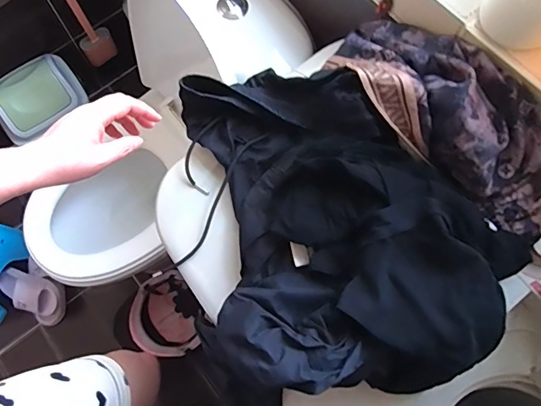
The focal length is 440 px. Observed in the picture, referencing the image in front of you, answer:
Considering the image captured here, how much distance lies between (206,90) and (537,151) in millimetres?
390

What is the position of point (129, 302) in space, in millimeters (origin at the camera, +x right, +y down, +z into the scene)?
(-393, 276, 1217)

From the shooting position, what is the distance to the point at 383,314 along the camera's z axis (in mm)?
422

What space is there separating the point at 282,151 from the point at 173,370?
0.992m

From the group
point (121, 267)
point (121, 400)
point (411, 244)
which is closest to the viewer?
point (411, 244)

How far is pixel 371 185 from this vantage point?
0.469m

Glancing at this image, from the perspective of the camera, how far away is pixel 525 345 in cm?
56.2

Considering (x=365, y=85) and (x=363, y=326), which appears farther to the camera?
(x=365, y=85)

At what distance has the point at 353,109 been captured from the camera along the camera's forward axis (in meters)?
0.501

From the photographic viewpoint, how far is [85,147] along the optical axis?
41.7 cm

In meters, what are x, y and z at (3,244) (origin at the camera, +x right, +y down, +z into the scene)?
(-0.751, 0.118, 1.196)

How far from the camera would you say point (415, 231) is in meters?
0.444

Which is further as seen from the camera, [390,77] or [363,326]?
[390,77]

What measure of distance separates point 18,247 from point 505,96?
1.239 metres

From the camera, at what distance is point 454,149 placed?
1.595 feet

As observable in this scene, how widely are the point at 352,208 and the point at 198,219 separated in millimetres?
207

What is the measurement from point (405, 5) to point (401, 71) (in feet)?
0.472

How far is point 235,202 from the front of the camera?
0.553 metres

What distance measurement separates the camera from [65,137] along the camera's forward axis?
16.38 inches

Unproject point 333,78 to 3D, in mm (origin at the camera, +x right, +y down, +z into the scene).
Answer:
(73, -145, 511)

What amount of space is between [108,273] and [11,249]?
0.460m

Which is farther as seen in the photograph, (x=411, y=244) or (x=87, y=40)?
(x=87, y=40)

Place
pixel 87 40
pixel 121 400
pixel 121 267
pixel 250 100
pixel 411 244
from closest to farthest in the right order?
pixel 411 244 < pixel 250 100 < pixel 121 400 < pixel 121 267 < pixel 87 40
